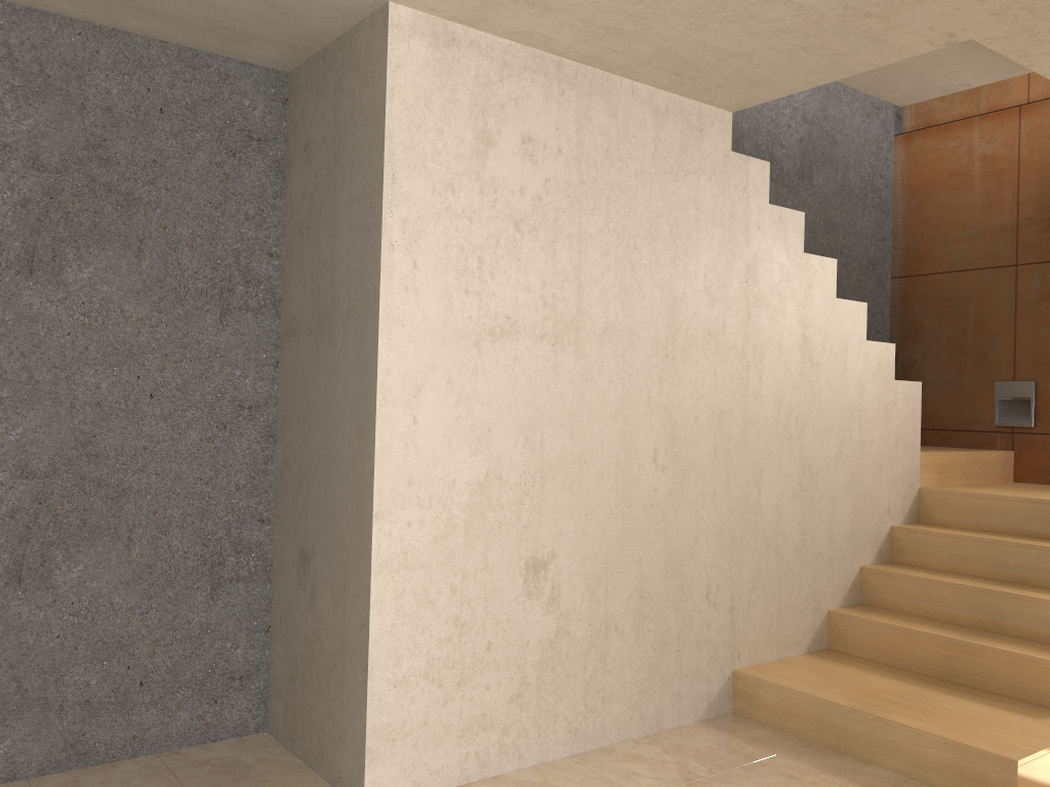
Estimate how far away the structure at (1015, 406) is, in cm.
526.8
